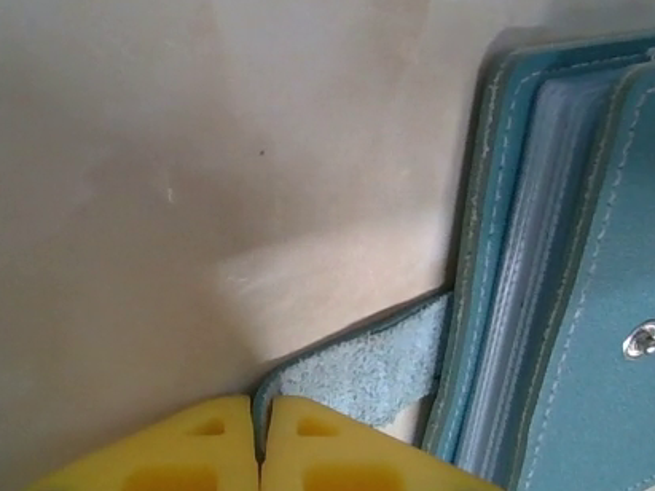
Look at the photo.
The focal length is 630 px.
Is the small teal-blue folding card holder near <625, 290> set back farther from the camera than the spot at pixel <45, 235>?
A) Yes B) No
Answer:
A)
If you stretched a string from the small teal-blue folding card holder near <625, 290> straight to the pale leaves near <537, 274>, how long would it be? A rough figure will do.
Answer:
2 centimeters
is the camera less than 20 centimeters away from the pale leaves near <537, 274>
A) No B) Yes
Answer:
B)
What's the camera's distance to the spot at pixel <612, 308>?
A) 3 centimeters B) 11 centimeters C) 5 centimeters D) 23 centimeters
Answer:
B)
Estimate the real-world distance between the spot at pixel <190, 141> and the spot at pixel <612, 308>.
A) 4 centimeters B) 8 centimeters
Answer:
B)
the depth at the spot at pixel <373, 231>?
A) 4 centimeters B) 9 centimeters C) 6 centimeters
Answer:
B)
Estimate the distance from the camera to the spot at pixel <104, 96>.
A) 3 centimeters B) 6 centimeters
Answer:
B)
